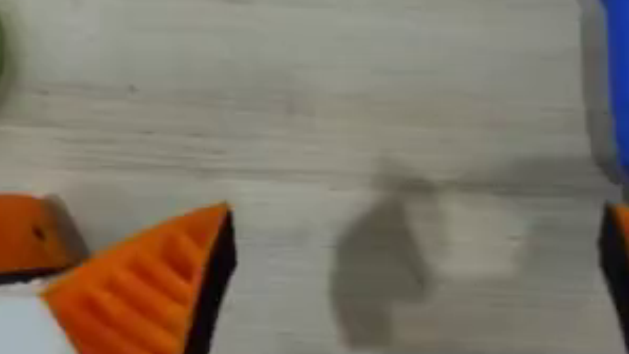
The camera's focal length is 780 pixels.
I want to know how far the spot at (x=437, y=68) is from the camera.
15.4 inches

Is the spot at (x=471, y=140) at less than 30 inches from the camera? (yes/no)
Yes

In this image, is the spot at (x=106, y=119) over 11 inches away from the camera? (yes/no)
Yes

